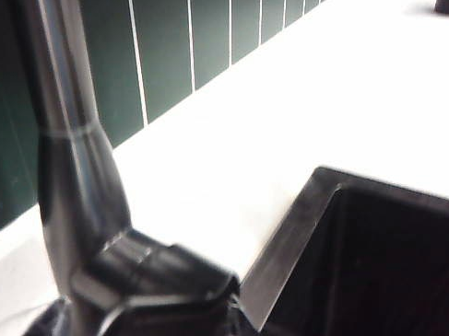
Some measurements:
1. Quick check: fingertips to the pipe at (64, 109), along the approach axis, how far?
0.081 metres along the approach axis.
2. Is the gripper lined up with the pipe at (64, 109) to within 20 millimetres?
no
